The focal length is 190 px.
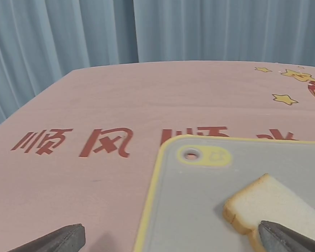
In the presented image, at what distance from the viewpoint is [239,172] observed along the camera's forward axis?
12.8 centimetres

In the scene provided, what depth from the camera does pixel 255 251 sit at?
0.078m

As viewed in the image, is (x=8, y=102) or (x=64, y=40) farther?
(x=8, y=102)

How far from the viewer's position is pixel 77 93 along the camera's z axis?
313mm

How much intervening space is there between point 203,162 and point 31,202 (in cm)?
13.7

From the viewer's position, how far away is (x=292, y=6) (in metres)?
0.699

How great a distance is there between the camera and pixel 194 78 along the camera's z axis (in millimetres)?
326

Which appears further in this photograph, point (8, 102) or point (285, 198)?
point (8, 102)

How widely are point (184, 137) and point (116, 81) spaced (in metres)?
0.221

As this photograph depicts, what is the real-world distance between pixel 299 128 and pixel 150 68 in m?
0.313

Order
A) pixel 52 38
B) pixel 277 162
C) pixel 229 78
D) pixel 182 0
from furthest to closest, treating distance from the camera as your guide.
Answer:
pixel 52 38, pixel 182 0, pixel 229 78, pixel 277 162

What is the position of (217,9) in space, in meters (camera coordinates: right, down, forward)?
(0.274, -0.546, 0.775)

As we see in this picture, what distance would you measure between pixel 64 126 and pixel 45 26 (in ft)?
3.199

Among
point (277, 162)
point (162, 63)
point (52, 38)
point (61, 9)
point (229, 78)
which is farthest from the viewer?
point (52, 38)

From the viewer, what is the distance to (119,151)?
0.545 ft

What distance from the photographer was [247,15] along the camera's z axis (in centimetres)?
76.6

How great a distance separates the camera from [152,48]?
88.4 cm

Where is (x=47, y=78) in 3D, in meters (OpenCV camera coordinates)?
(-0.676, -0.294, 1.054)

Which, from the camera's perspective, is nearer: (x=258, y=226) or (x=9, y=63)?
(x=258, y=226)

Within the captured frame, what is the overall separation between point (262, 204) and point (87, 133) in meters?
0.174

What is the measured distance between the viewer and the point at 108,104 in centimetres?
25.6

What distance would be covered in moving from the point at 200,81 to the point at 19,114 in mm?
302

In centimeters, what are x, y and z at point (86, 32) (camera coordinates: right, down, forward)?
(-35.7, -47.2, 86.4)
